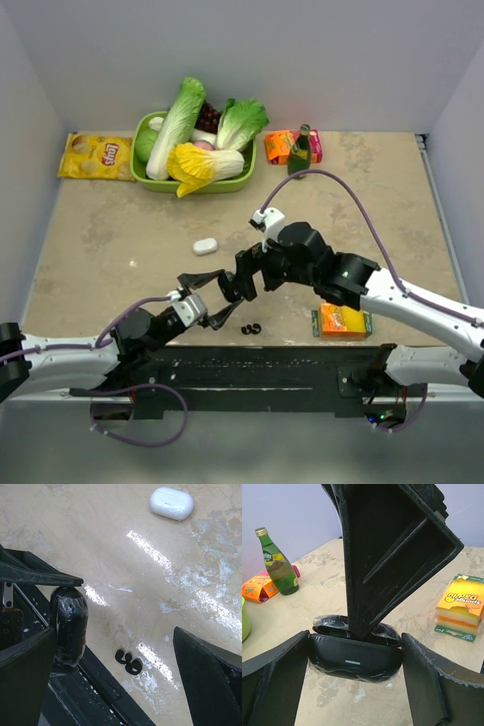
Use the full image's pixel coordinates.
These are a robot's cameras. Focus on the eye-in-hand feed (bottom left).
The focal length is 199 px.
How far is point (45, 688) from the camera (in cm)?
12.2
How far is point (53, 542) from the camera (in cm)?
38.3
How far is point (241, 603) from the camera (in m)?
0.275
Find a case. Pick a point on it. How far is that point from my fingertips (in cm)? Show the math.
Where the fingertips would meet: pixel (115, 631), depth: about 14.9 cm
Case: pixel (68, 627), depth: about 14.8 cm
Forward = object depth - fingertip depth = 14.8 - 14.9 = -0.1 cm
Right of the fingertips: about -3.5 cm
Down from the fingertips: about -0.3 cm
Straight-line distance = sqrt(forward^2 + right^2 + down^2) = sqrt((-0.1)^2 + (-3.5)^2 + (-0.3)^2) = 3.5 cm
